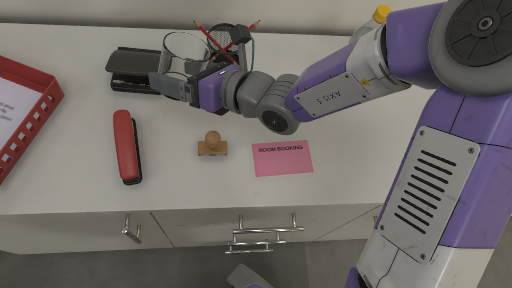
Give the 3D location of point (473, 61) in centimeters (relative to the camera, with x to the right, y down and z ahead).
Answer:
(15.2, -5.7, 24.2)

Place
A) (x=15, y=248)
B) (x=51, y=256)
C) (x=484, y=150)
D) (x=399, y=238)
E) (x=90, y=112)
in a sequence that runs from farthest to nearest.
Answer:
(x=51, y=256), (x=15, y=248), (x=90, y=112), (x=399, y=238), (x=484, y=150)

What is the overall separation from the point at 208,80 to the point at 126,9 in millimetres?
432

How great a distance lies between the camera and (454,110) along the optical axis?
26.0cm

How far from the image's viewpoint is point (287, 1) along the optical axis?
0.83m

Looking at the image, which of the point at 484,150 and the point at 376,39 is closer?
the point at 484,150

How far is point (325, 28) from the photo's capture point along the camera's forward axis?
0.92 m

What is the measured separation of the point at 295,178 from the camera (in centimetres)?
74.1

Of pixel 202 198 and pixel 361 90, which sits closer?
pixel 361 90

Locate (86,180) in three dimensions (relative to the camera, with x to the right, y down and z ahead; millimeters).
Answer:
(-334, 72, 685)

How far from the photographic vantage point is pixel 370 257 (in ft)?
0.99

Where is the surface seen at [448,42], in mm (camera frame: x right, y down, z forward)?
(144, -76, 261)

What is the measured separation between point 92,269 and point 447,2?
1382 millimetres

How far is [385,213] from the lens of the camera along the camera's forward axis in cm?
29.7

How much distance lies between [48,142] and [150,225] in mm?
311

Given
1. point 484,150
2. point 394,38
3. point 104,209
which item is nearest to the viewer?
point 484,150

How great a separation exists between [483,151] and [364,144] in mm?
563

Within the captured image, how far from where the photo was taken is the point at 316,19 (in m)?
0.89

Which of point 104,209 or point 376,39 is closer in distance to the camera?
point 376,39

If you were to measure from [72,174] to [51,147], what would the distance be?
0.247 feet

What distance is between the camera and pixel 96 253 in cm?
130.3

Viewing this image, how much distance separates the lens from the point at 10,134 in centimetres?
69.8

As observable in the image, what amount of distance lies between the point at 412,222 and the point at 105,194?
582 millimetres
